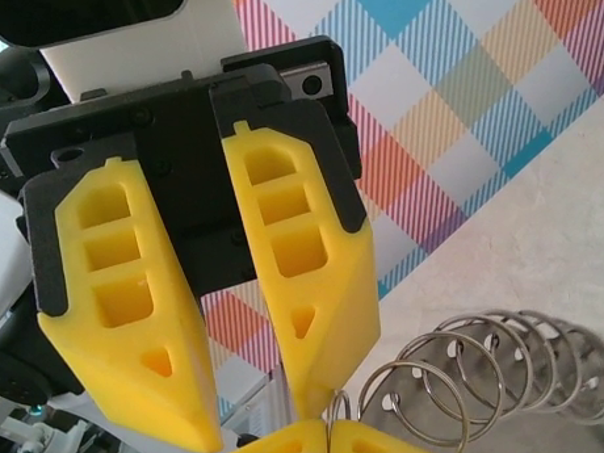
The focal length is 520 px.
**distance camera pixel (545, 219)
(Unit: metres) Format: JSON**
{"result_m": 0.626}

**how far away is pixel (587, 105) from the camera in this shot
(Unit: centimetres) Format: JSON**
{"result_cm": 77.8}

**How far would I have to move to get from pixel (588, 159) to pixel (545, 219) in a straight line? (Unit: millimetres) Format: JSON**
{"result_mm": 97}

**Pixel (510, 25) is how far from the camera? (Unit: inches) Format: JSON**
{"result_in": 28.3}

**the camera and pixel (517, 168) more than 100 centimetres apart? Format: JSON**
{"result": false}

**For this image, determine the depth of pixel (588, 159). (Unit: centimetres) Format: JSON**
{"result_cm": 63.7}

